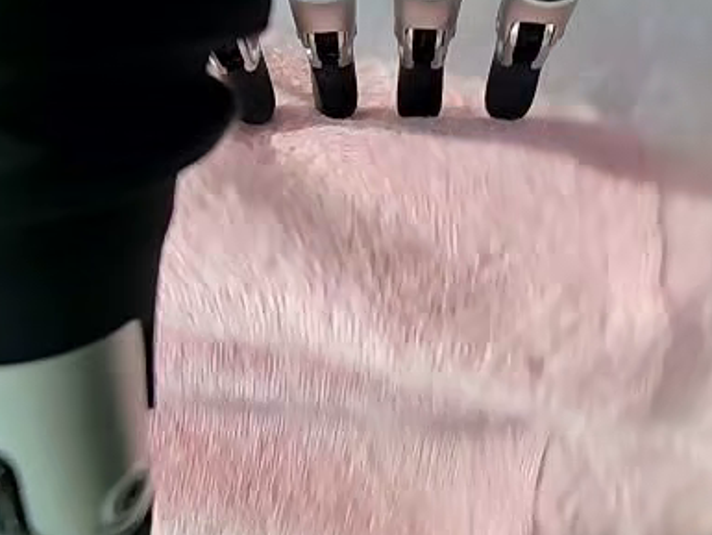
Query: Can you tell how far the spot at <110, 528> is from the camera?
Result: 8.6 cm
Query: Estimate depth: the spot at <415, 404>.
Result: 18.5 cm
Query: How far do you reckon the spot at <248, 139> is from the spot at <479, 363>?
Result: 10.2 cm
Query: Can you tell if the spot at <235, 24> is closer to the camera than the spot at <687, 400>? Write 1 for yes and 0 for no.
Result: 1
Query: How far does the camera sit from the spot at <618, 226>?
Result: 18.5 cm
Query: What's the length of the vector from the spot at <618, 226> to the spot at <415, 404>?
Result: 8.6 cm
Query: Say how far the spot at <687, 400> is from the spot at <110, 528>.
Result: 18.8 cm
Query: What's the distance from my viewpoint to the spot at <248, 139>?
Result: 18.6 cm
